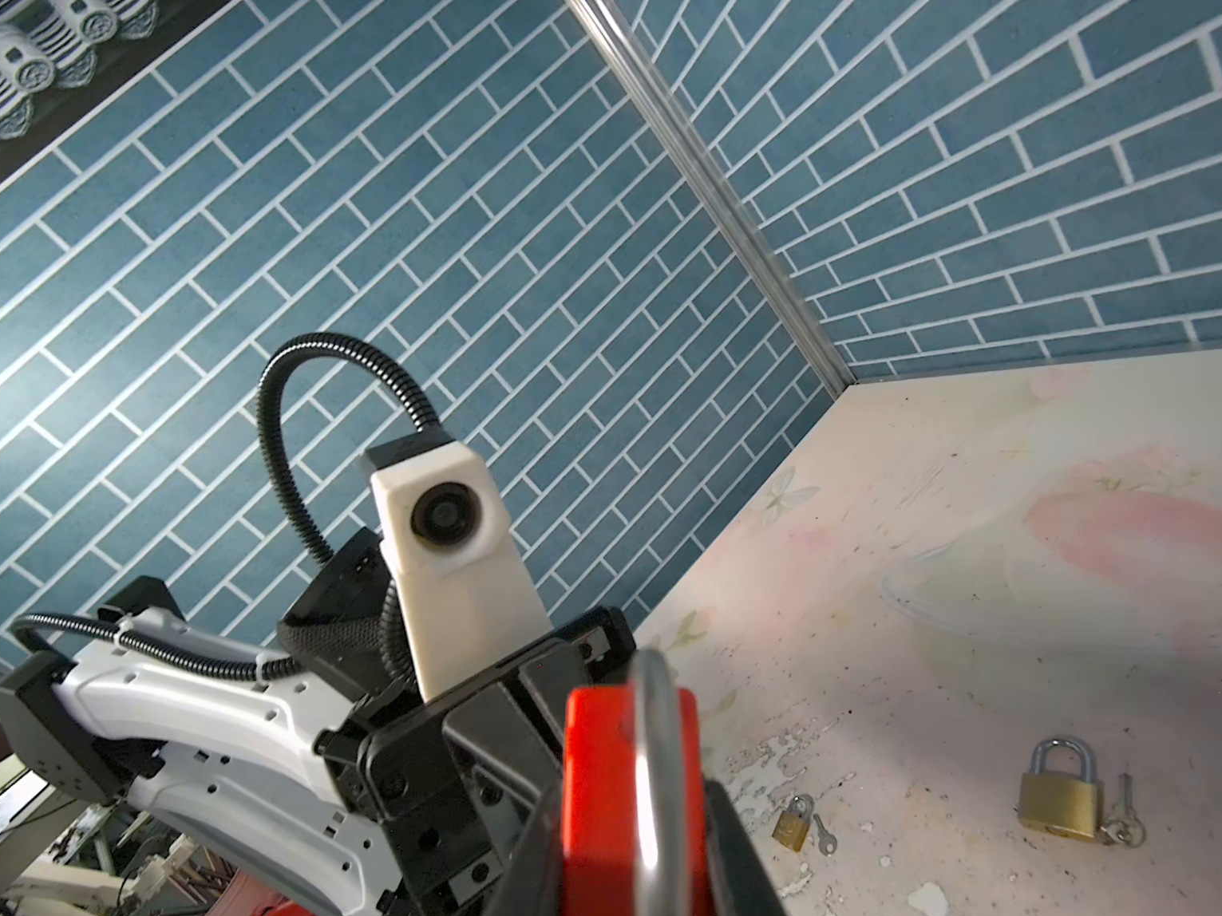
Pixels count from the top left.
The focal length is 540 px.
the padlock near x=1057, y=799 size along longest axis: 2 inches
